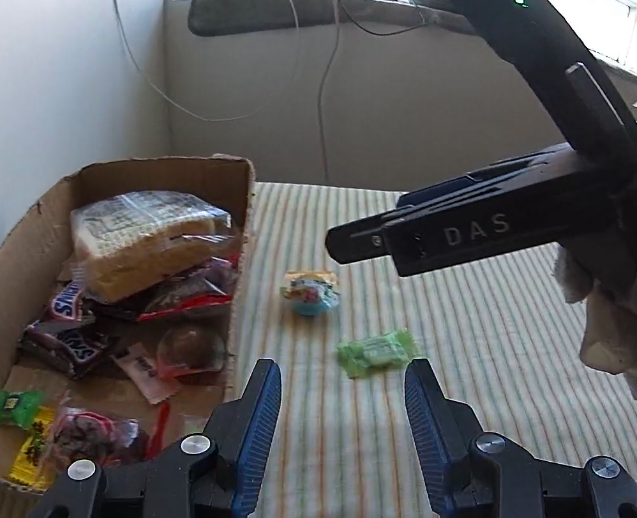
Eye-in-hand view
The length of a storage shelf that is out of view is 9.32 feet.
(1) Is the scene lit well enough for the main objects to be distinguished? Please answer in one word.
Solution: Yes
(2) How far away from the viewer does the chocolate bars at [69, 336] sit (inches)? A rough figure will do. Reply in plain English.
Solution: It's about 8 inches away.
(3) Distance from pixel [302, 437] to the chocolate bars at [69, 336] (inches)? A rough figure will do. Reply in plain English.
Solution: I get 6 inches.
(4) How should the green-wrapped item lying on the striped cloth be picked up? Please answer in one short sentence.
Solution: It should be grasped gently around its middle so that the wrapper is not torn and the contents are not crushed.
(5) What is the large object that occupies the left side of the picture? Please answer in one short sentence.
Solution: It is an open cardboard box containing packaged snacks and sweets.
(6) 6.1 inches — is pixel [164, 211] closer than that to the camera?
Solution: No
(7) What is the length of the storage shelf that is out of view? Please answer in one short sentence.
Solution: The storage shelf is 9.32 feet long.
